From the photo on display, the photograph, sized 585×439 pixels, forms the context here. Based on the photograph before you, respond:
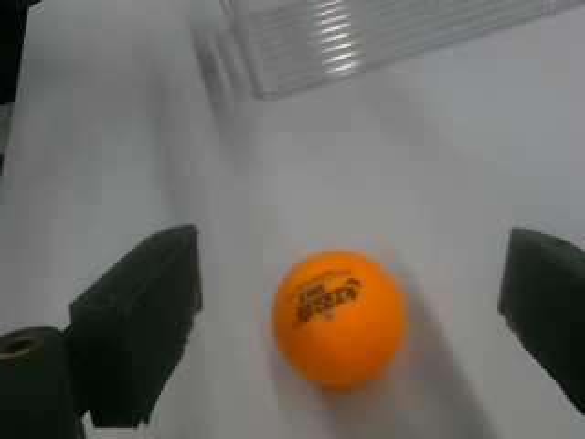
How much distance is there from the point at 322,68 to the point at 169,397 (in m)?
0.18

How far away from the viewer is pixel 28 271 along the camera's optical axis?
177mm

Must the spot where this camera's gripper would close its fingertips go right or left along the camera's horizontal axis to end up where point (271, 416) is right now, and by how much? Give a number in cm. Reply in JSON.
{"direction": "left", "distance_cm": 2.2}

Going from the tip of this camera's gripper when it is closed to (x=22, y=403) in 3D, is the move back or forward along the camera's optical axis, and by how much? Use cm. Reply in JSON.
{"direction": "back", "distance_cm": 7.0}

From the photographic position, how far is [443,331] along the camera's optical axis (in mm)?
134

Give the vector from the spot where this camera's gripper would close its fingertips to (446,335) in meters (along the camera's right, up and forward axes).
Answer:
(0.038, -0.031, 0.021)

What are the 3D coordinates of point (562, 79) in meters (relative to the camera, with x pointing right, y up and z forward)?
(0.138, 0.071, 0.194)

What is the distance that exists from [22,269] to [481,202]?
199mm

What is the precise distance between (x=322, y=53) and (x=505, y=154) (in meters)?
0.12

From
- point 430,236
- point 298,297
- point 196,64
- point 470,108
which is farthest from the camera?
point 196,64

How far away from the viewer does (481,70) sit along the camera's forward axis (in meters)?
0.21

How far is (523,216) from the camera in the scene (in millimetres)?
154

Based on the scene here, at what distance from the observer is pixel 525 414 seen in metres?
0.12

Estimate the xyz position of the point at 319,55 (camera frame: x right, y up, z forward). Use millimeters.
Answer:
(16, 97, 234)

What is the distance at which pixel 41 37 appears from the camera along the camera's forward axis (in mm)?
299

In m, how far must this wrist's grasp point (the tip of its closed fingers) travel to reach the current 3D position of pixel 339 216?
0.06

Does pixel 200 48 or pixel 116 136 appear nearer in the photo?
pixel 116 136

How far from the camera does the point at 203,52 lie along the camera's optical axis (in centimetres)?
25.6

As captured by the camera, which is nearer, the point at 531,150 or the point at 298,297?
the point at 298,297

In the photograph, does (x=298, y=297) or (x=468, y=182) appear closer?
(x=298, y=297)

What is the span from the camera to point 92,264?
17.4 centimetres

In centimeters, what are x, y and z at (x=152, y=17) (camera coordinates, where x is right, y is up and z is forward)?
(-10.0, 14.6, 29.1)

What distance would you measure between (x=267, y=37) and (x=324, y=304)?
20.6cm

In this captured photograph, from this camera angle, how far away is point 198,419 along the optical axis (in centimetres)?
13.1

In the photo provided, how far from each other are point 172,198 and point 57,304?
0.209 feet

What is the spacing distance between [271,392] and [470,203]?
0.352 ft

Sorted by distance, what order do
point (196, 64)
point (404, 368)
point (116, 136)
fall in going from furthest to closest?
point (196, 64) > point (116, 136) > point (404, 368)
